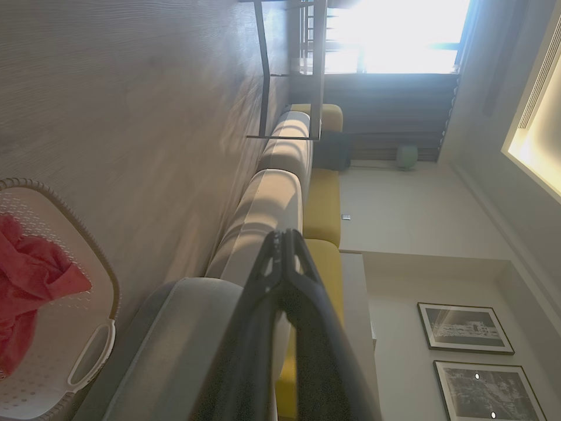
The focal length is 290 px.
The basket seen at (93, 263) lies at roughly 47.1 centimeters from the camera.
In camera coordinates, the point at (388, 173) has a depth of 401.2 centimeters.
Measured point to point, the point at (184, 367) and the basket seen at (93, 263) are 28.9 centimeters apart.
From where the picture was taken, the point at (209, 96) is about 121.7 centimeters away.
Seen from the camera, the point at (88, 265) lies at a depth of 47.0 centimeters.
